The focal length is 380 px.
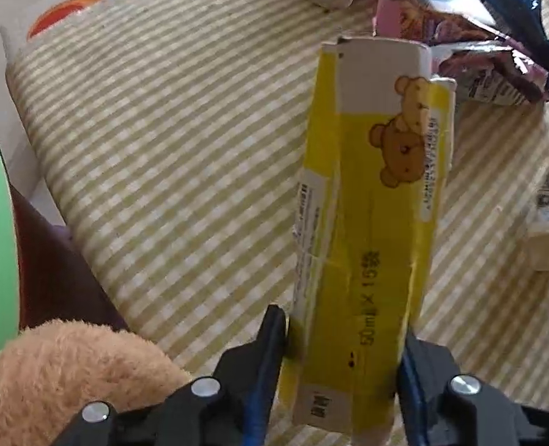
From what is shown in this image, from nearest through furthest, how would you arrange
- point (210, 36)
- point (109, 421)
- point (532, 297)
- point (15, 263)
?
point (109, 421)
point (15, 263)
point (532, 297)
point (210, 36)

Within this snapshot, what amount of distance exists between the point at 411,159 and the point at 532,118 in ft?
0.768

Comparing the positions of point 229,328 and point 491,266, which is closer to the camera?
point 229,328

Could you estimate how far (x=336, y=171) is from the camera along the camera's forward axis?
84 millimetres

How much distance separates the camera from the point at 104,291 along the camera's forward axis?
16.8 centimetres

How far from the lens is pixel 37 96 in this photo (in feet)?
0.645

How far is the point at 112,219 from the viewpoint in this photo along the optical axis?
176 millimetres

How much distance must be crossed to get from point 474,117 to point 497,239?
0.088 metres

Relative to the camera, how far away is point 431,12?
0.185m

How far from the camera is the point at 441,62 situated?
16.1cm

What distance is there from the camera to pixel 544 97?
8.96 inches

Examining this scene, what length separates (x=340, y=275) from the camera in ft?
0.287

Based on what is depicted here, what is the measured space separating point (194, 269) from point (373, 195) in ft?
0.370

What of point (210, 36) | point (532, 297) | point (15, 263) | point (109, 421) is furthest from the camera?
point (210, 36)

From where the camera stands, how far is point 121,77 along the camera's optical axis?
8.07 inches

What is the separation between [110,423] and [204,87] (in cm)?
18.5

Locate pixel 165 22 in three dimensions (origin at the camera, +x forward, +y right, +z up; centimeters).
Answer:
(22.5, -8.0, 13.5)

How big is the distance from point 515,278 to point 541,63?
0.173 m

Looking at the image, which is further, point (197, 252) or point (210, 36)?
point (210, 36)

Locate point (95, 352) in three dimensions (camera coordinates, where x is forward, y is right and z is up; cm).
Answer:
(11.8, -6.5, -4.5)

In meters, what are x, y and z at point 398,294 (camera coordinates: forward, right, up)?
(0.083, 0.028, -0.017)

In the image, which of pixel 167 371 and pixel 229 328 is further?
pixel 229 328

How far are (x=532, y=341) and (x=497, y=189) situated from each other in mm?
97
